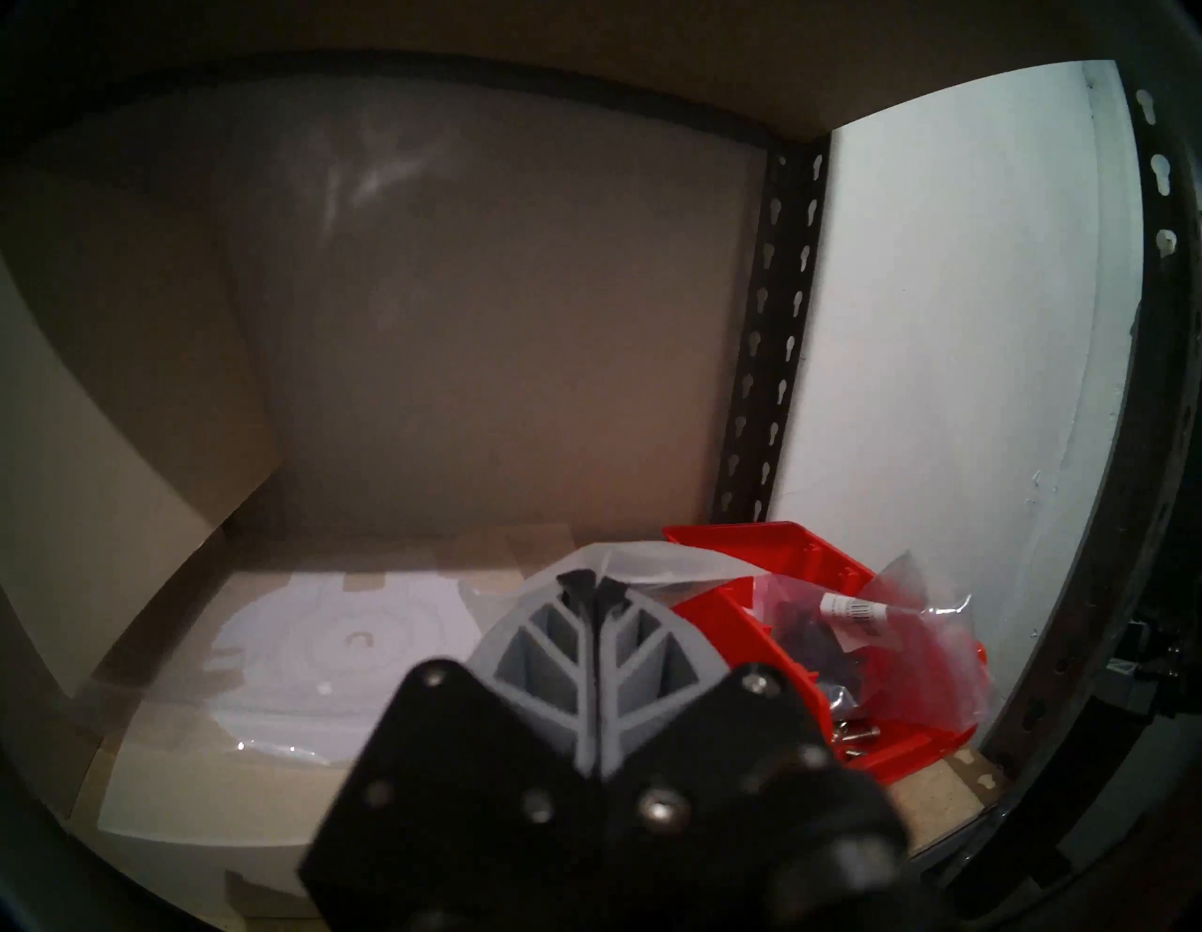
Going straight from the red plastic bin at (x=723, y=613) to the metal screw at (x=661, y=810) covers 17.1 centimetres.
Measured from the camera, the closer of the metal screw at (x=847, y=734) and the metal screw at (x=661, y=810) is the metal screw at (x=661, y=810).
